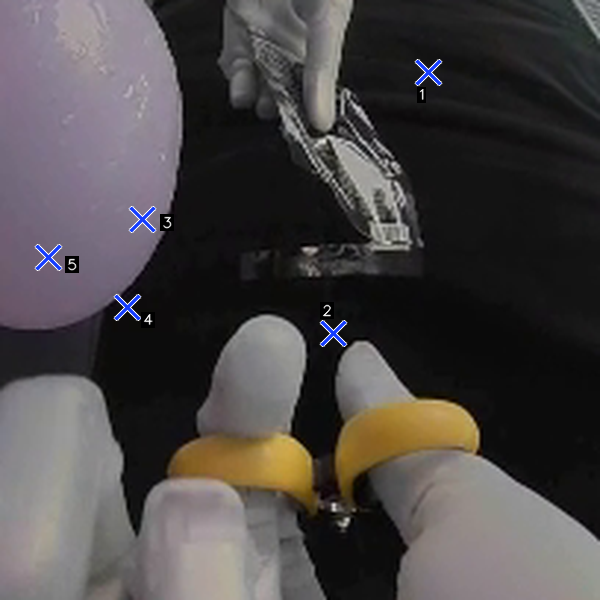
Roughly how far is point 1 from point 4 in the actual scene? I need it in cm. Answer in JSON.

{"answer_cm": 98}

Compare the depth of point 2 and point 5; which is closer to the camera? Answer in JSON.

{"answer": "point 5"}

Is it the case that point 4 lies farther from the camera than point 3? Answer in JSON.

{"answer": true}

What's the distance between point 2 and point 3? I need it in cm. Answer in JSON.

{"answer_cm": 59}

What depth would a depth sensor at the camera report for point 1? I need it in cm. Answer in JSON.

{"answer_cm": 114}

